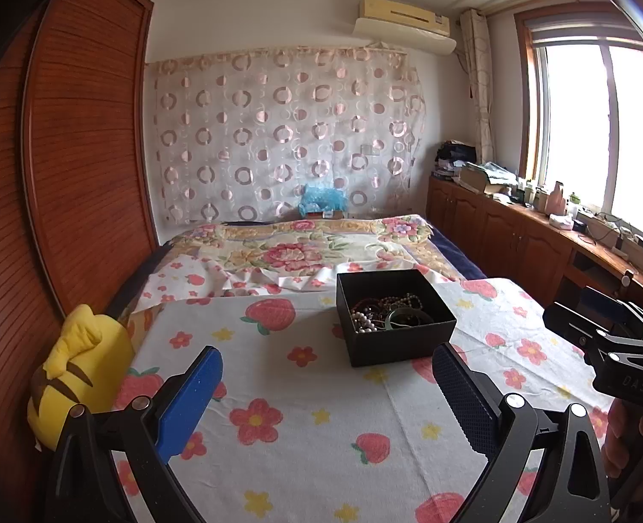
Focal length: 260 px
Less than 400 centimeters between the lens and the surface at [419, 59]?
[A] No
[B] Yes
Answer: B
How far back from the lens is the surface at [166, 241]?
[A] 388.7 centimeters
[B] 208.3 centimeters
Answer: B
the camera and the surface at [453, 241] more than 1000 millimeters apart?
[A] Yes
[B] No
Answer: A
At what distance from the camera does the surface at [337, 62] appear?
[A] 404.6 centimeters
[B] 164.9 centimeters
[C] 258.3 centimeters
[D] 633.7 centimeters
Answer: B
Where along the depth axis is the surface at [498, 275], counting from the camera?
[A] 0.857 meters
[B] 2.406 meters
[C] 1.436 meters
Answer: C
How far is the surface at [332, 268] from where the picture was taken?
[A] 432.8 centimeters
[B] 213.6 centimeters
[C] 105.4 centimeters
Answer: C
